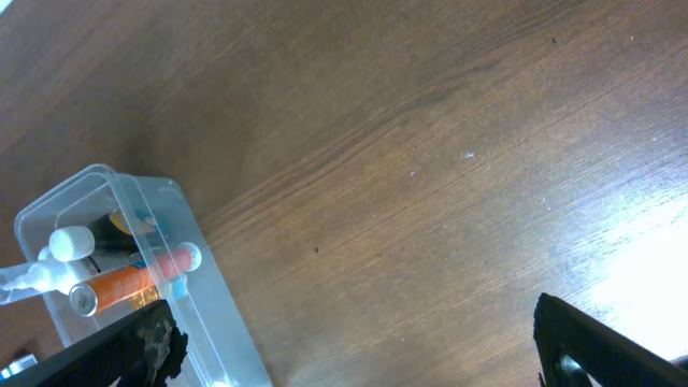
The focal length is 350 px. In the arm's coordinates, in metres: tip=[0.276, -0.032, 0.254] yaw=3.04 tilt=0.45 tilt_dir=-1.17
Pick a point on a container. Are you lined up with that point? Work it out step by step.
Container: at (101, 191)
Going straight down, the gripper lands at: (401, 217)
Gap right in the picture ≈ -0.291 m
Gap up in the picture ≈ 0.024 m
Picture right, in the arm's axes = (cos(yaw), sin(yaw)) = (cos(3.04), sin(3.04)) = (-0.995, 0.101)
Picture up, in the arm's axes = (-sin(yaw), cos(yaw)) = (-0.101, -0.995)
Move = gap right × picture right + gap up × picture up = -0.291 × (-0.995, 0.101) + 0.024 × (-0.101, -0.995) = (0.287, -0.053) m
New position = tip + move = (0.276, -0.032) + (0.287, -0.053) = (0.563, -0.085) m
Distance to move = √(0.287² + (-0.053)²) = 0.292 m
Lined up (within 0.02 m)? 0.292 ≥ 0.02, so no
